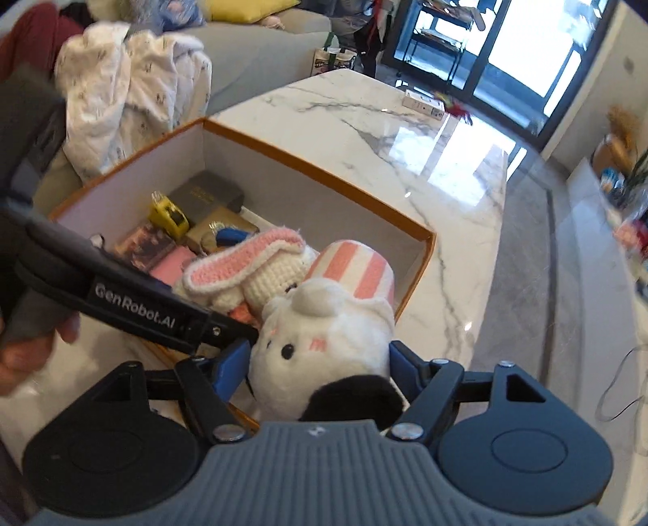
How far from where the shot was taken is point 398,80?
82.31 inches

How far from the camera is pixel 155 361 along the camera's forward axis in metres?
0.263

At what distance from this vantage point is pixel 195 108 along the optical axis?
2.773 feet

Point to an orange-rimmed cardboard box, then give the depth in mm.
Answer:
[283, 161], 299 mm

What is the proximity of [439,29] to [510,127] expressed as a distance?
1.072m

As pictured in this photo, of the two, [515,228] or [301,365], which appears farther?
[515,228]

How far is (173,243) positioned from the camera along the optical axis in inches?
12.44

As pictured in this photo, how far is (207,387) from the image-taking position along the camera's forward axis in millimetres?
75

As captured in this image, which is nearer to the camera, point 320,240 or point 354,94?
point 320,240

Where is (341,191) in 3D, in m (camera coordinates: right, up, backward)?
(0.022, 0.077, -0.285)

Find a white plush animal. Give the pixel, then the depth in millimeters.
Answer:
(324, 336), 111 millimeters

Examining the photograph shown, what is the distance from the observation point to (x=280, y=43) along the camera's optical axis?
104.6 centimetres

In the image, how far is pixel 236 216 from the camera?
12.80 inches

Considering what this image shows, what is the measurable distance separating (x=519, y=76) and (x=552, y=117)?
1.516 ft

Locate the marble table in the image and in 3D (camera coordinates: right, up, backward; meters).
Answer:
[425,161], at (0.216, 0.223, -0.557)

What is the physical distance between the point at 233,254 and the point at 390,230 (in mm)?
156

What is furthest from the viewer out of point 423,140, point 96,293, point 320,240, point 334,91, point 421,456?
point 334,91

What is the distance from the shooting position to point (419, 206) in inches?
18.39

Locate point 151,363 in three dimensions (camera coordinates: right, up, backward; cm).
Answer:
(-16.6, -9.2, -26.0)

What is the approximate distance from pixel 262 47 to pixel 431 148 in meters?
0.896
